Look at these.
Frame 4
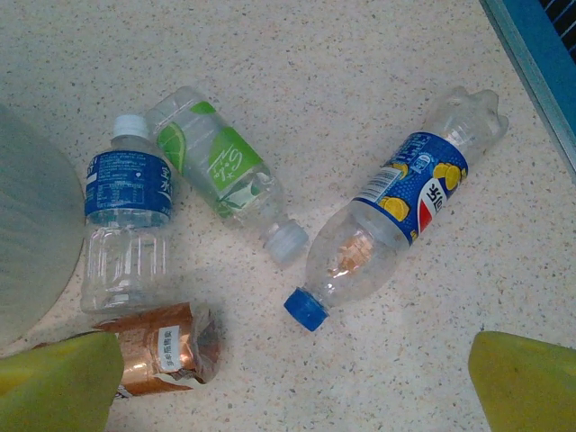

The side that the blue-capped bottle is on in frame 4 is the right.
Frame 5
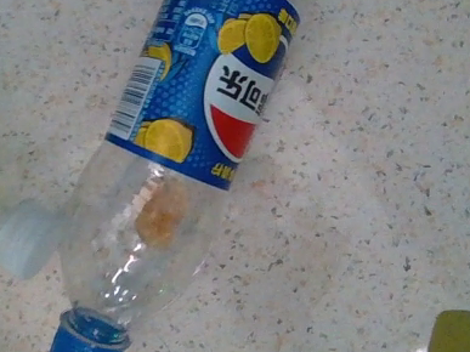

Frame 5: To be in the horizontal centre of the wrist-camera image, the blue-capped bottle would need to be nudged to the right.
